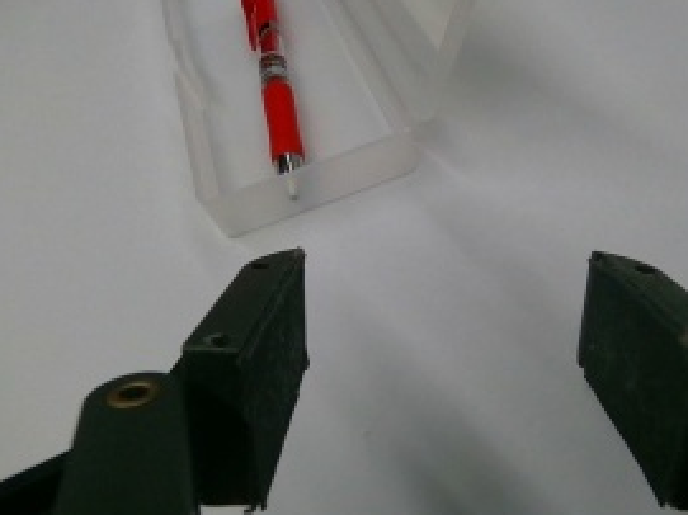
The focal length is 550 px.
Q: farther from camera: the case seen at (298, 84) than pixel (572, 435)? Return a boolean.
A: True
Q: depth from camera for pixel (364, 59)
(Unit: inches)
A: 8.9 in.
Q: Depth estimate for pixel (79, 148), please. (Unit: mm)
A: 233 mm.
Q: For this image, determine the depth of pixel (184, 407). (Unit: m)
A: 0.065 m.
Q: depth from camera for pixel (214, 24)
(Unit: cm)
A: 26.5 cm.
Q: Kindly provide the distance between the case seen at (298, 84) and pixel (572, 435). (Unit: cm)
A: 16.6 cm.
